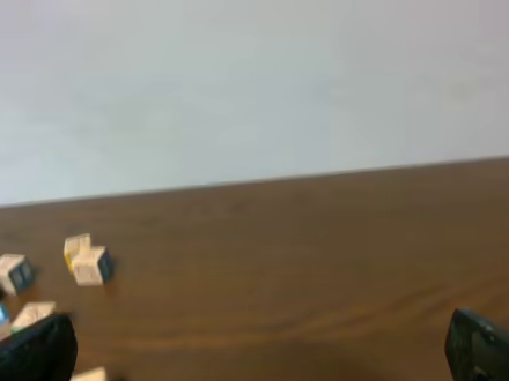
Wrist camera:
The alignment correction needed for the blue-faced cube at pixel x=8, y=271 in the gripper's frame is 26 centimeters to the left and 16 centimeters down.
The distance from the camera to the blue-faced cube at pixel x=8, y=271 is 39 centimeters.
